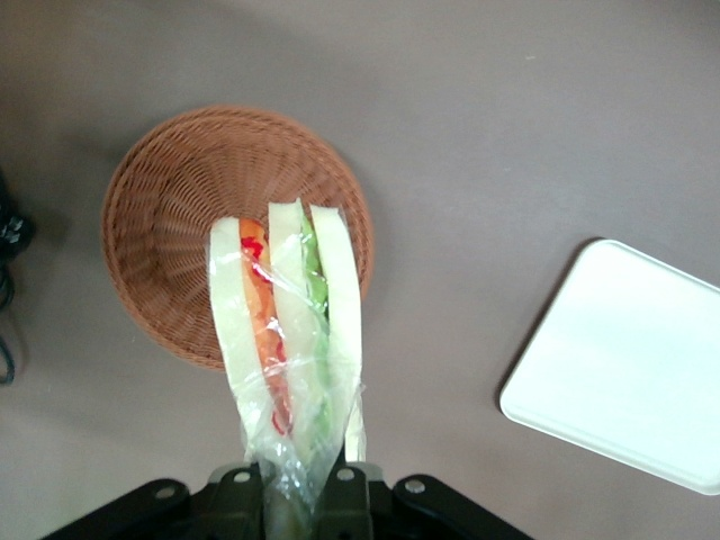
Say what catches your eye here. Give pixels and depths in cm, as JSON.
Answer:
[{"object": "sandwich", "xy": [288, 326], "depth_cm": 13.7}, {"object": "cream tray", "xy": [630, 381], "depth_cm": 57.7}, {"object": "basket", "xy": [170, 215], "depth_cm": 50.0}]

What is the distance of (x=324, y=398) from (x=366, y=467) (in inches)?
0.89

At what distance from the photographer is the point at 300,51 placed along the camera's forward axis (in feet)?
1.54

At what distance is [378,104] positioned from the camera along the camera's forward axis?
0.48 meters

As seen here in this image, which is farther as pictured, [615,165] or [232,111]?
[615,165]

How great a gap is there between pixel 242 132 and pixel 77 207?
227 mm

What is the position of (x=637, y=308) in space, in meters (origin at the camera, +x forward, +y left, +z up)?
(0.550, -0.348, -0.042)

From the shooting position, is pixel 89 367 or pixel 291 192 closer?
pixel 291 192

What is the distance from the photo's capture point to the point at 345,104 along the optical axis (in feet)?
1.58

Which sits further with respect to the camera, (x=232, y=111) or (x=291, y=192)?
(x=291, y=192)

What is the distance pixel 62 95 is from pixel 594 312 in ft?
2.20

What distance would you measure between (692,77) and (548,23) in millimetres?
175

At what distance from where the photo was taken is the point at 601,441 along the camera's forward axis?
599mm

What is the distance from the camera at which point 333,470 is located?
12.0cm

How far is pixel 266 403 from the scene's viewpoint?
0.422 ft

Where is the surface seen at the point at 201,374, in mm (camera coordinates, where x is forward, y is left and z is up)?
(564, 209, -128)

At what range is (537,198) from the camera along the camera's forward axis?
0.51 meters

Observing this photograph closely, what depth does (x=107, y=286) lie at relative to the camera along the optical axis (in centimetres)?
53.2
